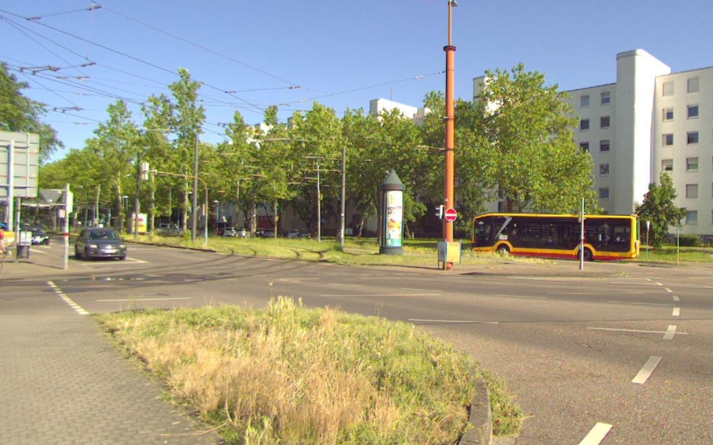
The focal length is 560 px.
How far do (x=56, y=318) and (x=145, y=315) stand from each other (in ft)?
4.29

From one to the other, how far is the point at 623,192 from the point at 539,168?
18864mm

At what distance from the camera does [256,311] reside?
7.75m

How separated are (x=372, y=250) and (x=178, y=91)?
2228 centimetres

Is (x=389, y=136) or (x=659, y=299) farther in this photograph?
(x=389, y=136)

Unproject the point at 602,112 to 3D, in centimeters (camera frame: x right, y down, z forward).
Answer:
(2962, -1273, 6430)

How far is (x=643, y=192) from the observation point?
158ft

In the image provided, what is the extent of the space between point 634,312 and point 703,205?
182 feet

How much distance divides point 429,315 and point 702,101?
6011cm

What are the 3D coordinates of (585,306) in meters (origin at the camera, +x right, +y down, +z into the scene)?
(4.38, 1.56, 10.28)

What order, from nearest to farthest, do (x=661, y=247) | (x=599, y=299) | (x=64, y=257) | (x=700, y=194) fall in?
(x=599, y=299) < (x=64, y=257) < (x=661, y=247) < (x=700, y=194)

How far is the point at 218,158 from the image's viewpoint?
70.7m

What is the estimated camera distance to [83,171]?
70896 millimetres

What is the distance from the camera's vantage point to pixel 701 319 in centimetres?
878

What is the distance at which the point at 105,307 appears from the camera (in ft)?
33.4

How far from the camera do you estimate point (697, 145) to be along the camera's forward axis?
55846mm

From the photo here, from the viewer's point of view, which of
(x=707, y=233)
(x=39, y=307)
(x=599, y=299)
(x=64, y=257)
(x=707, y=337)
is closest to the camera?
(x=707, y=337)

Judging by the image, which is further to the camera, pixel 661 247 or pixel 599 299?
pixel 661 247

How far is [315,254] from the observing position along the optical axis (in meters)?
31.7

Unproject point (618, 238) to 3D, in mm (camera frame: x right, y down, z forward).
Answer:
(17905, 1051, 36500)

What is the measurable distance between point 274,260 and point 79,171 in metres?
53.1

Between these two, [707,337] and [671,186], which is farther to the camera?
[671,186]

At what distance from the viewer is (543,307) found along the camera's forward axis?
10.2 meters
